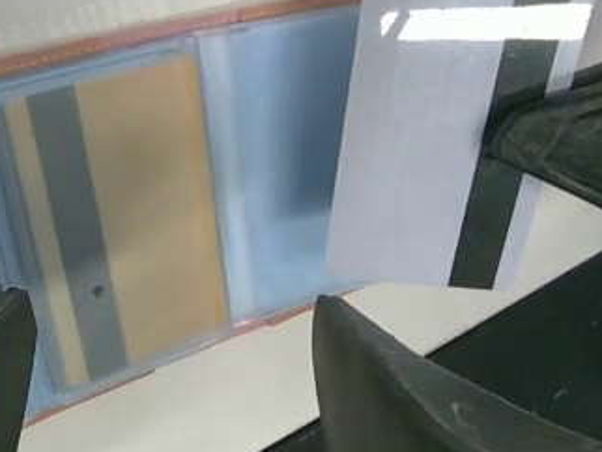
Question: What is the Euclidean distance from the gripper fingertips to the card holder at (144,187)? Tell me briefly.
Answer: Measured at the fingertips, my distance to the card holder at (144,187) is 6.3 cm.

